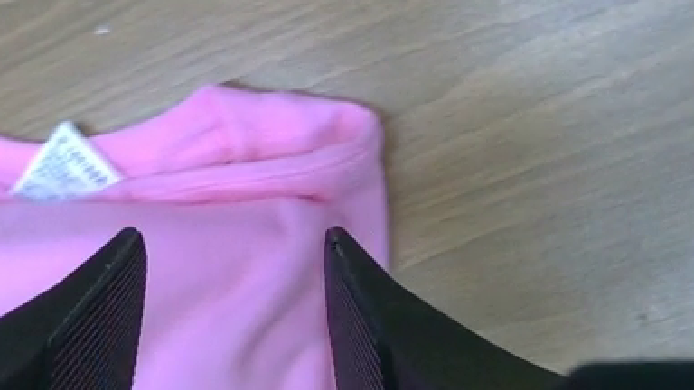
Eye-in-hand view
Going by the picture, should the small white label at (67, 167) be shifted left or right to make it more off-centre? left
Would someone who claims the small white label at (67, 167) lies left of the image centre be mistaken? no
